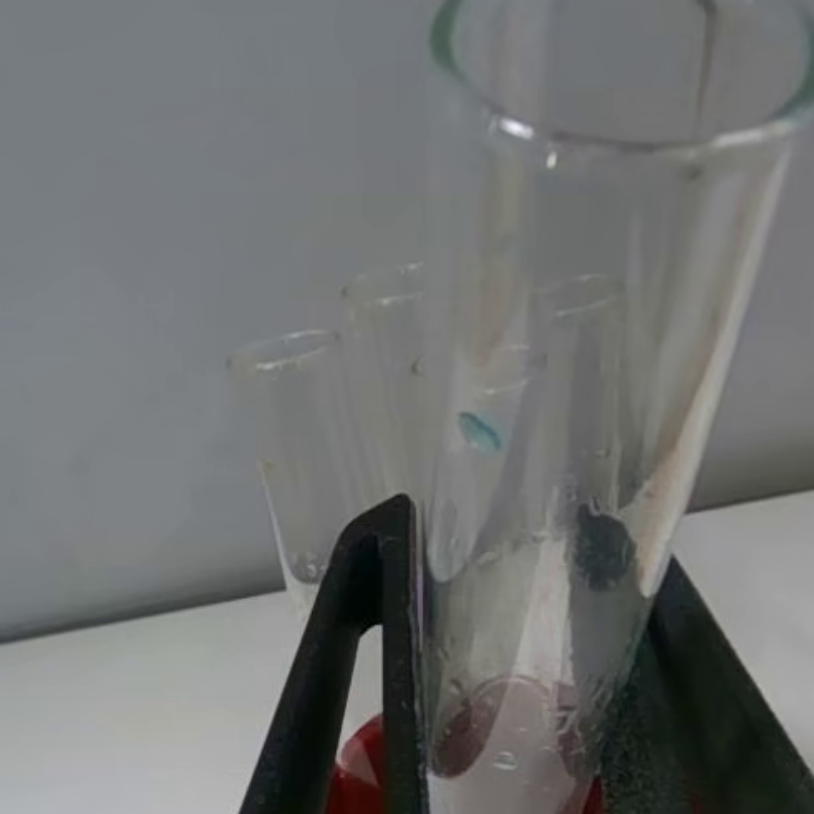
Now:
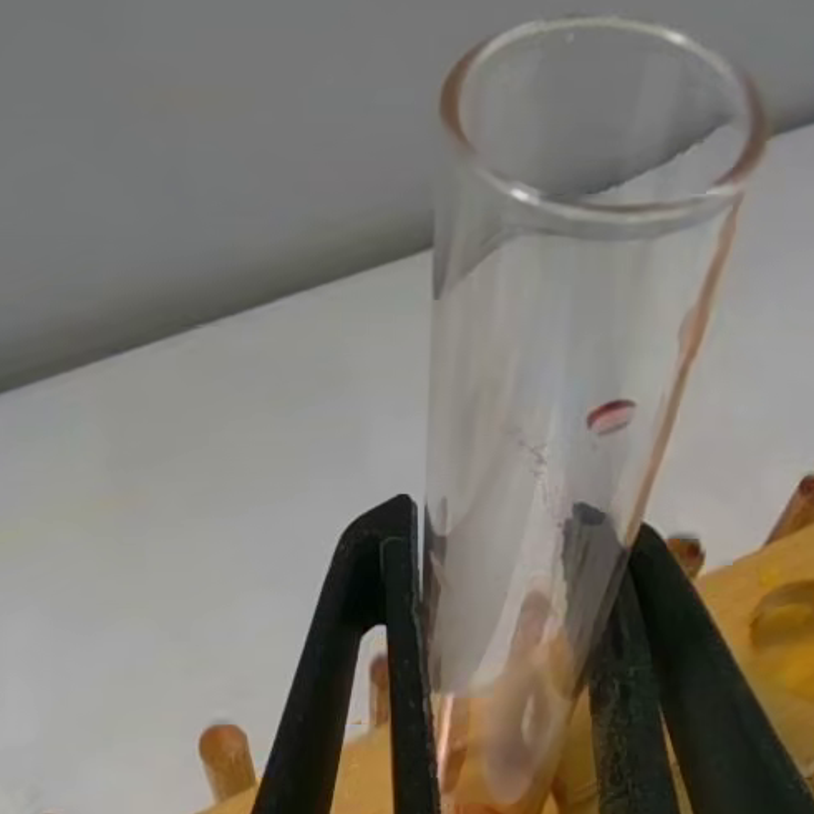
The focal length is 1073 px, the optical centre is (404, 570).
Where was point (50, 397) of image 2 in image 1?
out of view
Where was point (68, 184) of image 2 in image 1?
out of view
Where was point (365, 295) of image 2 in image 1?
out of view
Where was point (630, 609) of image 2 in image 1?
on the gripper
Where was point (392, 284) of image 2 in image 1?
out of view
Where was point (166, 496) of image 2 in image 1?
out of view
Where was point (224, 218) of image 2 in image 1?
out of view
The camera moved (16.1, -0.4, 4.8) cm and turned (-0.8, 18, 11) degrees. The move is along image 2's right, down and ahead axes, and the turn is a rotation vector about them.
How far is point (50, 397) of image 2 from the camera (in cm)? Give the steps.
Match in image 1: out of view, so can't triangulate
Estimated depth ~ 31.3 cm
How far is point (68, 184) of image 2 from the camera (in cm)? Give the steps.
Match in image 1: out of view, so can't triangulate
Estimated depth ~ 28.2 cm
